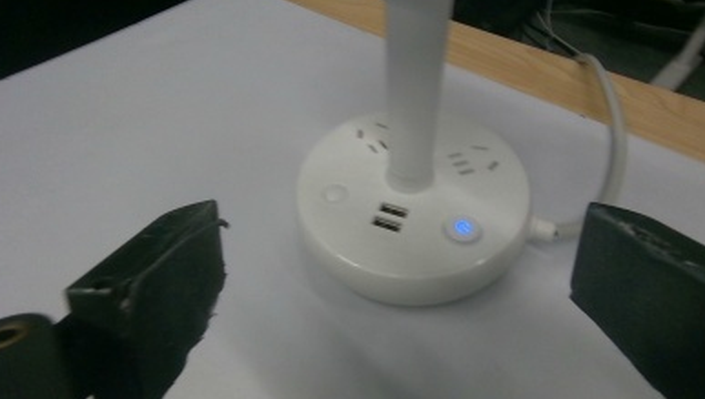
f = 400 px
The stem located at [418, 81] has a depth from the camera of 145 mm.
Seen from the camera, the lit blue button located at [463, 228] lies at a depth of 173 mm.
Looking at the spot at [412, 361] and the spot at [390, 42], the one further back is the spot at [412, 361].
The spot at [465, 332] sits 175 mm from the camera.
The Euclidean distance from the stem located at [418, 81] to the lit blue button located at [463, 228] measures 68 mm.
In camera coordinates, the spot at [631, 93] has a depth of 306 mm.
